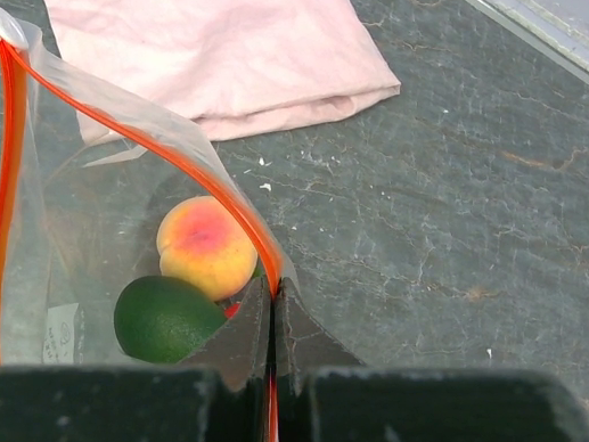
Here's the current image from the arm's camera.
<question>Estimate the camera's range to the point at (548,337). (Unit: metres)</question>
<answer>0.453 m</answer>
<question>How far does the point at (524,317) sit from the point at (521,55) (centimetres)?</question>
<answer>31.9 cm</answer>
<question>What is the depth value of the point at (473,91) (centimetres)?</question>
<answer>51.4 cm</answer>
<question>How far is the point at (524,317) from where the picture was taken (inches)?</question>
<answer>17.8 in</answer>
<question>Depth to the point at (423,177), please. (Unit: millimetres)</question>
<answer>463 mm</answer>
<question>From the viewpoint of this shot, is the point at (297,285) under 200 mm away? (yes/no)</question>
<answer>no</answer>
